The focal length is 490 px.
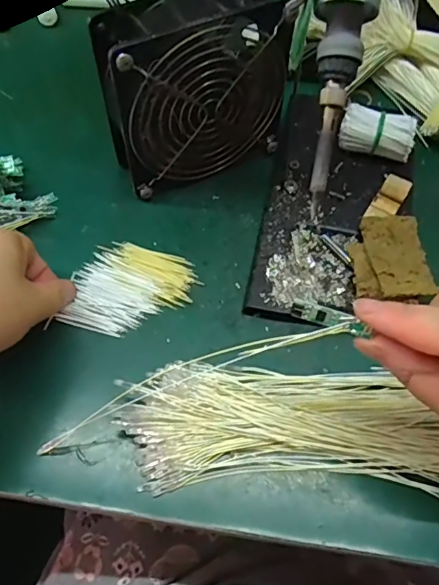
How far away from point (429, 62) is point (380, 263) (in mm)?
205

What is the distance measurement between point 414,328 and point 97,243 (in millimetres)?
229

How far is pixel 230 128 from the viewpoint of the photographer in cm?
34.8

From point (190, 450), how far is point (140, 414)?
0.033m

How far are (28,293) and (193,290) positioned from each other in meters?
0.107

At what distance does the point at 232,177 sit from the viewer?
0.379 m

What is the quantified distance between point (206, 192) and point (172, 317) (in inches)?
4.25

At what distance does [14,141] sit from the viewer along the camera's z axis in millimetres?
407

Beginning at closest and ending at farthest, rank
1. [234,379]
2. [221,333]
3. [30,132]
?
[234,379] < [221,333] < [30,132]

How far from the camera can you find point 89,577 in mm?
384

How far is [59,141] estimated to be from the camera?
407 millimetres

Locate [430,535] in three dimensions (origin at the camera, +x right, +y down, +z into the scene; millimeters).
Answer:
(111, 128, 264)

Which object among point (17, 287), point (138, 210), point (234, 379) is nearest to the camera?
point (17, 287)

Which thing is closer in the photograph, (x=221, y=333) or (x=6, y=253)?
(x=6, y=253)

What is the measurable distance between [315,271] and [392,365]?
12.7 cm

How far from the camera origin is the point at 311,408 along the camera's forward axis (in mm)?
283

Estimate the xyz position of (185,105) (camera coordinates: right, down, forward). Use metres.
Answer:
(-0.022, -0.119, 0.314)

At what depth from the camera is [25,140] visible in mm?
407

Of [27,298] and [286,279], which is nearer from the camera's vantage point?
[27,298]

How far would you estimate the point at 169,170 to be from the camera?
1.159 feet

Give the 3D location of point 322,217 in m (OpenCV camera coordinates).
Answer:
(0.073, -0.053, 0.349)

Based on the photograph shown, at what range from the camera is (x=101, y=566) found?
1.259 ft
